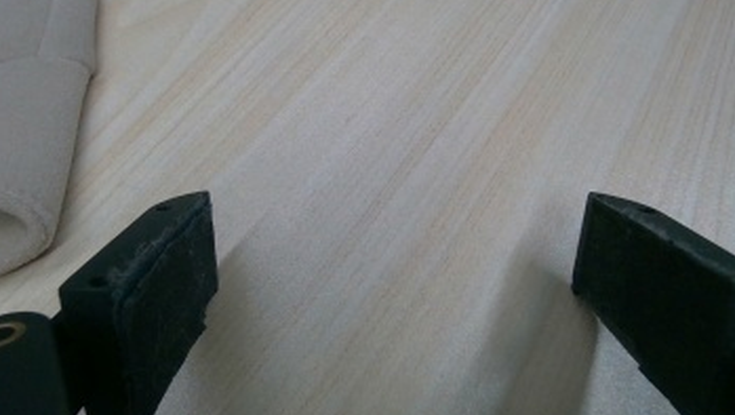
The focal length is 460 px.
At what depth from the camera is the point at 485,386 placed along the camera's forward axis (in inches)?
3.88

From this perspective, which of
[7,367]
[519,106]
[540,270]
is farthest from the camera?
[519,106]

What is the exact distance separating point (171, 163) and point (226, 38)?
0.04m

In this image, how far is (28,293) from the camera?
0.339 ft

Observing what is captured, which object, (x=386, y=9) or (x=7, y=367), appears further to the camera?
(x=386, y=9)

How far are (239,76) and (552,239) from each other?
0.10 m

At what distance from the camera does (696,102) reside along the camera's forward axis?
0.13 metres

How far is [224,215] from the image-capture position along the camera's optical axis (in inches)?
4.46

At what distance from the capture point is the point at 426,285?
0.11 meters

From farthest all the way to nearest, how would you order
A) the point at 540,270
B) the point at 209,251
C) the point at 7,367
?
the point at 540,270
the point at 209,251
the point at 7,367

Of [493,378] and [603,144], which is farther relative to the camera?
[603,144]

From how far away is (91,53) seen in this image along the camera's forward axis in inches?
5.15

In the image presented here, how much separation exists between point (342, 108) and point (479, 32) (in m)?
0.05

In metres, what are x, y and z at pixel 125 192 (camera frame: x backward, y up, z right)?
(-0.115, 0.004, -0.062)

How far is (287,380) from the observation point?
0.10m

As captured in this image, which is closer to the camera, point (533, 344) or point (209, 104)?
point (533, 344)

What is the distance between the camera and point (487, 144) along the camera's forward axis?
12.4cm

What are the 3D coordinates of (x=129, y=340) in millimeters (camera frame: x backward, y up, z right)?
(-61, -18, -32)

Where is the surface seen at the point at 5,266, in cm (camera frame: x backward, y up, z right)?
(-10.3, -1.4, -8.3)

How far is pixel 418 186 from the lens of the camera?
118mm

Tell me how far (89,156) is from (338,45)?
77 millimetres

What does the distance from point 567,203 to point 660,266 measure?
0.05 meters

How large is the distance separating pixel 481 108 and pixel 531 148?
0.059ft
